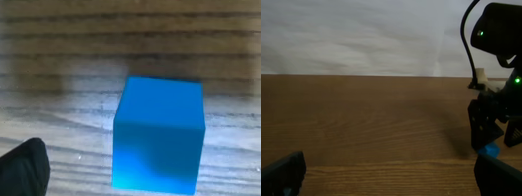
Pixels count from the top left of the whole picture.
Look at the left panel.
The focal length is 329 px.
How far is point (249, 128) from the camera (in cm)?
12.1
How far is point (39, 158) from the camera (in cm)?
8.7
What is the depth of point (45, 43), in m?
0.11
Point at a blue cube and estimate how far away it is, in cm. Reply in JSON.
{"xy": [158, 134], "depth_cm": 9.3}
